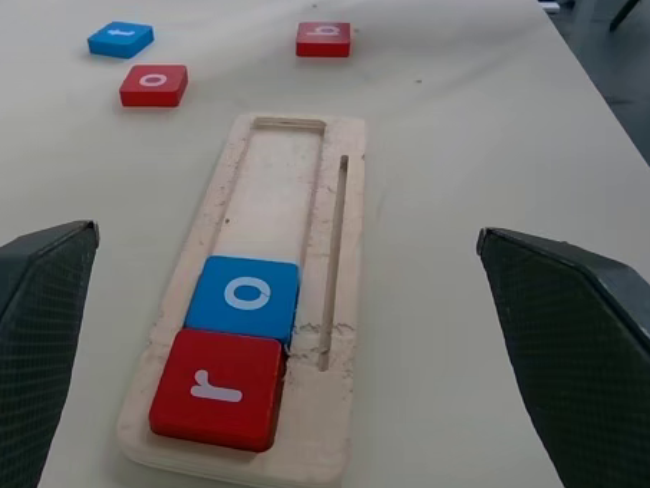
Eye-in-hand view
Input: If the goal is to get the end blue block near (x=121, y=40) farther from the photo's vertical midline, should I tap its left or right side?
Output: right
Input: Nudging the end blue block near (x=121, y=40) so it sits further from the image's vertical centre line means moving it which way, left or right?
Output: left
